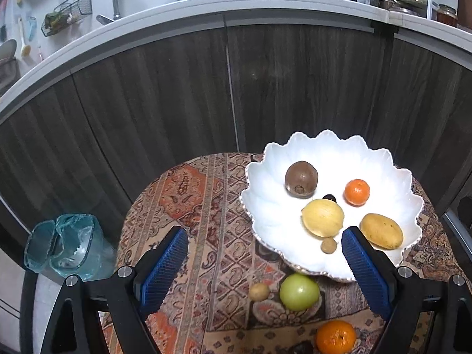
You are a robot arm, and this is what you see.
In a mirror-image copy of this picture, where would the small yellow fruit at x=260, y=291 be relative to the mango: right or left?
right

Which side of the mango, left or right in the camera view, faces away from the small yellow fruit at x=260, y=291?
right

Suppose the robot wants the yellow lemon dead centre in its view. Should it rotate the camera right or left?
right

